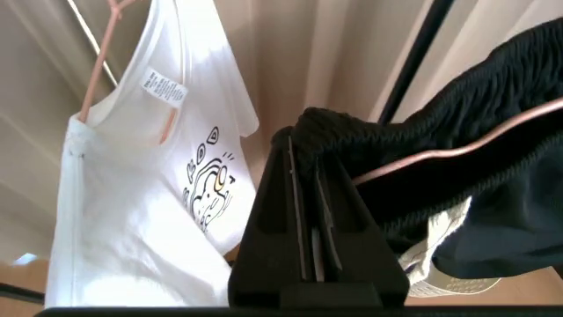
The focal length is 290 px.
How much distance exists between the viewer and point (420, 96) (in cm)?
83.8

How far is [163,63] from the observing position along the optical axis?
0.989 feet

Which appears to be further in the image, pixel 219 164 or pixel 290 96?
pixel 290 96

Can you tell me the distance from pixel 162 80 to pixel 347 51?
472mm

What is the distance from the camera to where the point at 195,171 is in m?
0.45

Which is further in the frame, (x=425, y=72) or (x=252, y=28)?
(x=425, y=72)

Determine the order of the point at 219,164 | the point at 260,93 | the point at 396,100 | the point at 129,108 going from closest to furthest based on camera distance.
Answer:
1. the point at 129,108
2. the point at 396,100
3. the point at 219,164
4. the point at 260,93

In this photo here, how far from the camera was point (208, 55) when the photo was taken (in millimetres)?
367

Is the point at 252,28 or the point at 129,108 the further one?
the point at 252,28

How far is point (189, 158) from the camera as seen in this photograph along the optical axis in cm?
41.2

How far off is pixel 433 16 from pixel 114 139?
344mm

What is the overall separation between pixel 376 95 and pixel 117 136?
698 mm

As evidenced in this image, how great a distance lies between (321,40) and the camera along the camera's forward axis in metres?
0.59

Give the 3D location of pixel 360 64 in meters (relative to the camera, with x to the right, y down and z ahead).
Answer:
(0.197, -0.223, 0.687)

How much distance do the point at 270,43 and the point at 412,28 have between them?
0.32m

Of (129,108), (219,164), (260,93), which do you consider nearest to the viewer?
(129,108)

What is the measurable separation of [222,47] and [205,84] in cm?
5.6

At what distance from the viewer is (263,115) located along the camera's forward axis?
764 millimetres

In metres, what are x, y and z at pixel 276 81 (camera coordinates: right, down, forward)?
(-0.003, -0.177, 0.667)

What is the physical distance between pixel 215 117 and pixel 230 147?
0.322 ft

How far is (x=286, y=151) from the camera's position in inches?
4.62

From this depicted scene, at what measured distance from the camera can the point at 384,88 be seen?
2.565 ft

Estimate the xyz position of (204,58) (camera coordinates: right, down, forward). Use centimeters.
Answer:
(-9.3, -12.6, 36.4)
